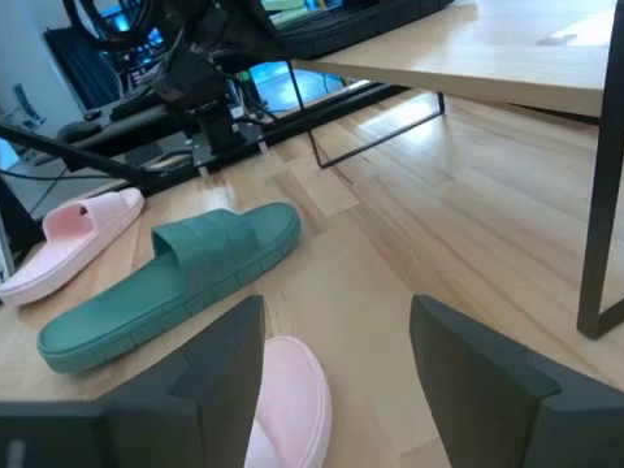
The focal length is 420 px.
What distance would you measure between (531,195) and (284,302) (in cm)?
23.8

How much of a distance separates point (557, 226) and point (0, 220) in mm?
737

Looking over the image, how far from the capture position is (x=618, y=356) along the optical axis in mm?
231

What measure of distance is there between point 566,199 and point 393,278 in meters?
0.163

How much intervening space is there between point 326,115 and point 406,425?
23.11 inches

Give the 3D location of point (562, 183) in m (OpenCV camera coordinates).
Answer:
(0.223, -0.045, 0.378)

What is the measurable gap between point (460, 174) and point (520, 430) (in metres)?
0.411

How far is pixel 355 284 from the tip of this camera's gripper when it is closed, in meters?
0.245

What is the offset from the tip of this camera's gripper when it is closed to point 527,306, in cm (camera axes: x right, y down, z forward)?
(13.3, 2.8, 16.9)

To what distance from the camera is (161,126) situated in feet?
3.307

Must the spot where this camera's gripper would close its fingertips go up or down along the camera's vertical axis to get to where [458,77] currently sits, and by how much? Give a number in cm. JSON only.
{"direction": "up", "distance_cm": 11.0}

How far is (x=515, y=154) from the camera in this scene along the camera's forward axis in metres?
0.446

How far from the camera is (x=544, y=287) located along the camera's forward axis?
286mm

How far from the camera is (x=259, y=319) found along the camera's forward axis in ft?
0.301

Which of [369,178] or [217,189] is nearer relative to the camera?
[369,178]

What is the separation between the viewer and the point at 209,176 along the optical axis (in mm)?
692

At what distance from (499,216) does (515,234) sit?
0.104 ft

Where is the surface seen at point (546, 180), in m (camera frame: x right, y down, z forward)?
(0.215, -0.049, 0.389)

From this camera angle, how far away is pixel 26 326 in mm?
464

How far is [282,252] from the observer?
16.05 inches

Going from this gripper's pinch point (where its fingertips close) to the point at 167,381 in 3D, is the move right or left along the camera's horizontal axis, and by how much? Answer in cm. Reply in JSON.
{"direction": "left", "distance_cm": 3.0}

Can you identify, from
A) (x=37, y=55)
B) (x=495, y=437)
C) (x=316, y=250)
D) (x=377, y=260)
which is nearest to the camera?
(x=495, y=437)

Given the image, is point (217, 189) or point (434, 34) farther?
point (217, 189)

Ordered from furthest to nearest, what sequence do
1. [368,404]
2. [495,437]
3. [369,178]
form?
[369,178] → [368,404] → [495,437]

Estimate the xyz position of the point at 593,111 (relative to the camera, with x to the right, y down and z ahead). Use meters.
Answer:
(0.116, -0.051, 0.175)

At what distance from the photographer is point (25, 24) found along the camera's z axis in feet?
13.884

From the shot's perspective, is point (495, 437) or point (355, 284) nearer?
point (495, 437)
